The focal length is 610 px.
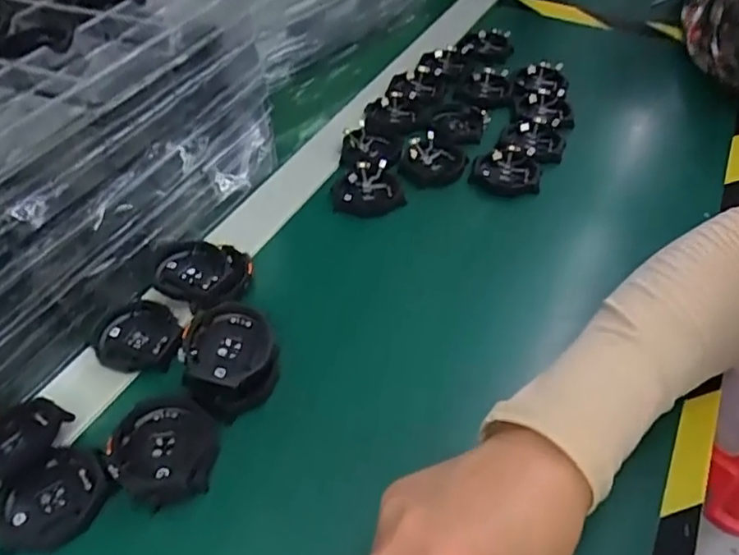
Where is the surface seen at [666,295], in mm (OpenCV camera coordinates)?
(149, 9, 304)

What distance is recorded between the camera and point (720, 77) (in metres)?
0.591

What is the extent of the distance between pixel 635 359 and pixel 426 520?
129 millimetres

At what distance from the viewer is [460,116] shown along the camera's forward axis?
0.548 metres

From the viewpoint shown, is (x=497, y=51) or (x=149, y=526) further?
(x=497, y=51)

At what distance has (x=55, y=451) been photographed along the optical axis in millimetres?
311

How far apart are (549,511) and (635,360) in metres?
0.088

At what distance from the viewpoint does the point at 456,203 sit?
18.46 inches

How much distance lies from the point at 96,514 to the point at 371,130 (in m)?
0.369

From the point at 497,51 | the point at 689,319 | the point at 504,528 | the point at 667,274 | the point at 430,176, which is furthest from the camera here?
the point at 497,51

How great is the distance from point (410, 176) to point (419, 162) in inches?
0.82

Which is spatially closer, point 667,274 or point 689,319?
point 689,319

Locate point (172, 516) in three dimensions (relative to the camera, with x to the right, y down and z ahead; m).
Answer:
(-0.099, 0.120, 0.304)

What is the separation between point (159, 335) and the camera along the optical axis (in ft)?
1.236

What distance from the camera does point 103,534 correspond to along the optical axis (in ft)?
0.949

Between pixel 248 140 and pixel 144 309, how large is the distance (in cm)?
15.6

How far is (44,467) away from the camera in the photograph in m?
0.310

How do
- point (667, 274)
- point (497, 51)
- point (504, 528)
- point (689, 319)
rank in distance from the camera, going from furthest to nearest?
point (497, 51)
point (667, 274)
point (689, 319)
point (504, 528)

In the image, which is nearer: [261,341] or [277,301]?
[261,341]

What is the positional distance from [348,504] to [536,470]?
366 mm

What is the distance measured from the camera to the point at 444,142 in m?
0.519

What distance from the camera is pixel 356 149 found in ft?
1.697

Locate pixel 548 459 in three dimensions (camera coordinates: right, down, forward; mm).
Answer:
(73, 74, 248)
